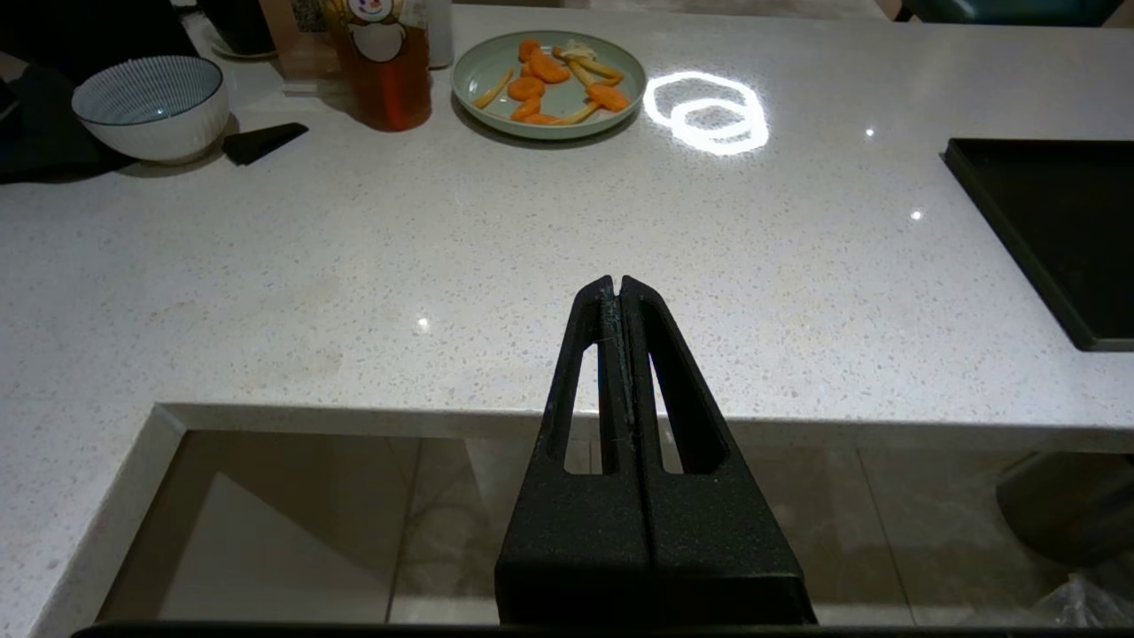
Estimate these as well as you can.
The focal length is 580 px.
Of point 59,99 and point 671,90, point 671,90 is lower.
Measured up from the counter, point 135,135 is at 4.9cm.
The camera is 32.2cm above the counter.
